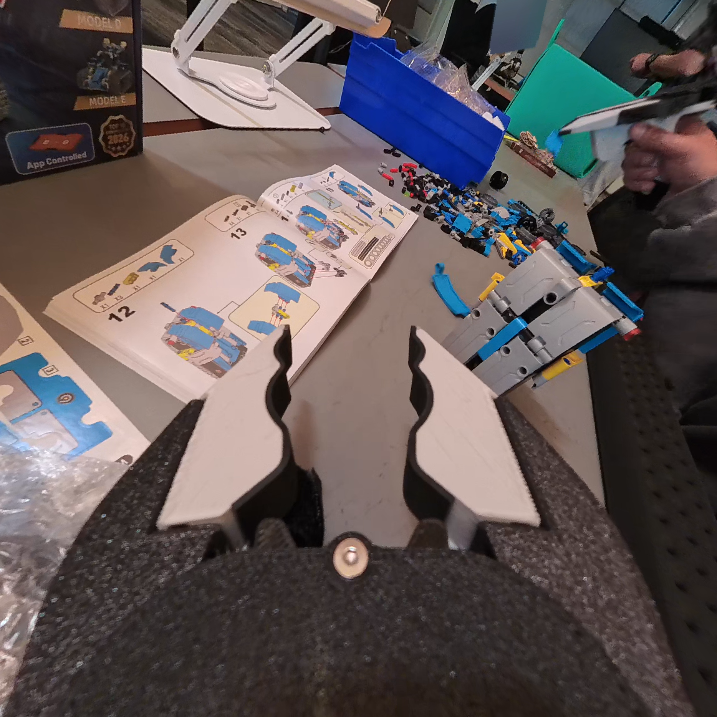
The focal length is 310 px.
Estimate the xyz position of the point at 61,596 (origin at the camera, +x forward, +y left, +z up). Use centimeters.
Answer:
(5.0, 4.8, -3.8)

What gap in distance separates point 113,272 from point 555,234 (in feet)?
2.219

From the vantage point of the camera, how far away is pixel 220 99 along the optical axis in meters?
0.377

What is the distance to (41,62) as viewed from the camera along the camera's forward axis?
0.171 meters

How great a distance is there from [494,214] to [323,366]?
469mm

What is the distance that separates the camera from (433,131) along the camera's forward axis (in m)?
0.511

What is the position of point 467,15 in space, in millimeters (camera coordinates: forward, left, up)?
(2503, -884, 2782)

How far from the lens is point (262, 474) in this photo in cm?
6.9

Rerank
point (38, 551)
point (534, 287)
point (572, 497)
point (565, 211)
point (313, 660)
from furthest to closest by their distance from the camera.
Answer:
point (565, 211) > point (534, 287) > point (38, 551) > point (572, 497) > point (313, 660)

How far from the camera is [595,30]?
4957 mm

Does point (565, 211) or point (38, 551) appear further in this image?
point (565, 211)

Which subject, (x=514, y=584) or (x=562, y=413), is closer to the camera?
(x=514, y=584)

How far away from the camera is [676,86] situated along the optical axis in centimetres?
39.6

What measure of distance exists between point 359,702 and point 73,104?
12.55 inches

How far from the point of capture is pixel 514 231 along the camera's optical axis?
0.520 m

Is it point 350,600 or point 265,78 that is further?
point 265,78

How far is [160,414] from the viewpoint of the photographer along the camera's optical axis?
154 mm

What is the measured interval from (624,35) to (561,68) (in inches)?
234.07

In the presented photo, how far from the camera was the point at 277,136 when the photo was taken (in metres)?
0.389

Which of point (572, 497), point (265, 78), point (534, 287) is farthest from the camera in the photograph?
point (265, 78)

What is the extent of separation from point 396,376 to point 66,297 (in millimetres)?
204

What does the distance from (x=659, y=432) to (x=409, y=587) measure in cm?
37.3

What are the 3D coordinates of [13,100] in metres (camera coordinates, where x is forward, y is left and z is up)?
(0.171, 0.195, 0.145)
